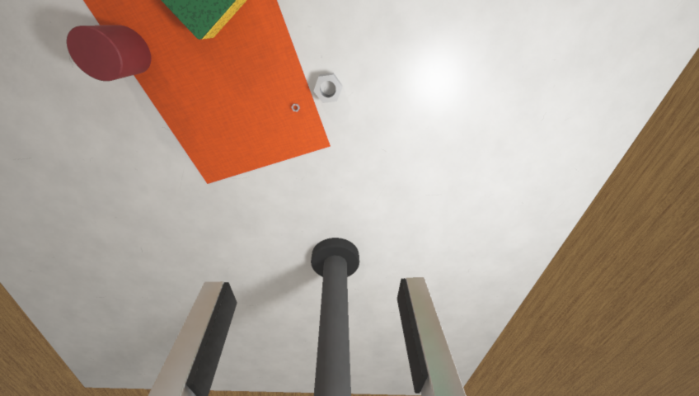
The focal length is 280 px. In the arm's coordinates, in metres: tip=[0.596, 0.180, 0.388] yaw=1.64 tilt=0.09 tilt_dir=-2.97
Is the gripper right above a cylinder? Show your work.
Cylinder: at (108, 51)
Where the gripper would land: (332, 107)
Gap right in the image ≈ -0.230 m
Gap up in the image ≈ 0.069 m
Image right, in the arm's axes = (cos(yaw), sin(yaw)) = (cos(1.64), sin(1.64)) = (-0.069, 0.998)
Image up, in the arm's axes = (-sin(yaw), cos(yaw)) = (-0.998, -0.069)
Move = gap right * image right + gap up * image up = -0.230 * (-0.069, 0.998) + 0.069 * (-0.998, -0.069) = (-0.053, -0.234) m
Target = tip + move = (0.596, 0.180) + (-0.053, -0.234) = (0.543, -0.054) m
Distance to move = sqrt((-0.053)^2 + (-0.234)^2) = 0.240 m
Lined up (within 0.02 m)? 0.240 >= 0.02, so no
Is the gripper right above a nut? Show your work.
Nut: at (321, 94)
Where the gripper would land: (332, 107)
Gap right in the image ≈ -0.014 m
Gap up in the image ≈ 0.020 m
Image right, in the arm's axes = (cos(yaw), sin(yaw)) = (cos(1.64), sin(1.64)) = (-0.069, 0.998)
Image up, in the arm's axes = (-sin(yaw), cos(yaw)) = (-0.998, -0.069)
Move = gap right * image right + gap up * image up = -0.014 * (-0.069, 0.998) + 0.020 * (-0.998, -0.069) = (-0.019, -0.015) m
Target = tip + move = (0.596, 0.180) + (-0.019, -0.015) = (0.577, 0.165) m
Distance to move = sqrt((-0.019)^2 + (-0.015)^2) = 0.024 m
Lined up (within 0.02 m)? 0.024 >= 0.02, so no
